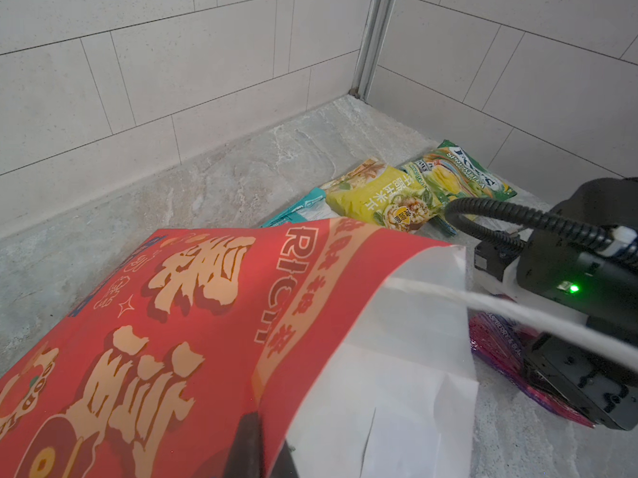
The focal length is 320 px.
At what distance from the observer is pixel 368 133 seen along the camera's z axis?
62.5cm

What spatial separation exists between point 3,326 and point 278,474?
40.6 centimetres

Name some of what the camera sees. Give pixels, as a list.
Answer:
- white cord handle (506, 309)

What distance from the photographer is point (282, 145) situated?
1.851 feet

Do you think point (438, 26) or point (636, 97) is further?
point (438, 26)

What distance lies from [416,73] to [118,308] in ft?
2.438

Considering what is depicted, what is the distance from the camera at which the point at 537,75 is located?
611 mm

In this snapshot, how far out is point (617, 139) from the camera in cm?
58.6

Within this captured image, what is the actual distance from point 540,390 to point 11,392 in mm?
422

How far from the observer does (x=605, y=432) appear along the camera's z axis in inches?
14.63

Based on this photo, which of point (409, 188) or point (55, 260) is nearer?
point (55, 260)

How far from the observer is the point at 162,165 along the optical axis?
50.1 centimetres

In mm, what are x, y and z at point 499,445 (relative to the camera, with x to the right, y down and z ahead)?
(164, 182, 336)

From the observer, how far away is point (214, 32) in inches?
17.82

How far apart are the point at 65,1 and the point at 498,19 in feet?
2.162

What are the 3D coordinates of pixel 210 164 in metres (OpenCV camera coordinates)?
(-0.183, -0.115, 0.505)

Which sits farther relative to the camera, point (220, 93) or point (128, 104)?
point (220, 93)

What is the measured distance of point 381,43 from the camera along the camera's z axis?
0.722 metres
